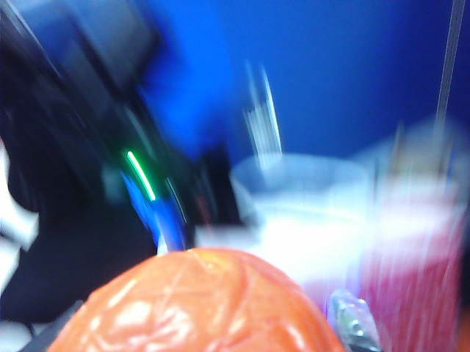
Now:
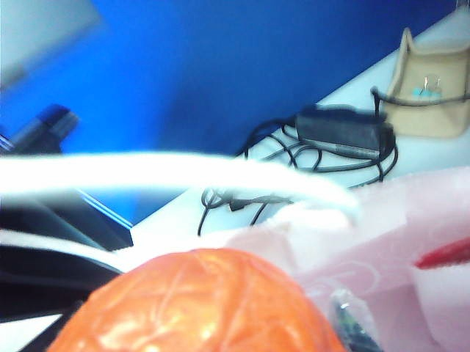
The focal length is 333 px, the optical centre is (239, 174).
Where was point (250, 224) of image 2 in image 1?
hidden
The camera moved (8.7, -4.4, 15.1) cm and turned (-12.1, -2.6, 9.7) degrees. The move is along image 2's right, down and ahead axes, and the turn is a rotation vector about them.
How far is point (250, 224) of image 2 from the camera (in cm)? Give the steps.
Same point in image 1: hidden, so can't triangulate
Estimated depth ~ 43.0 cm
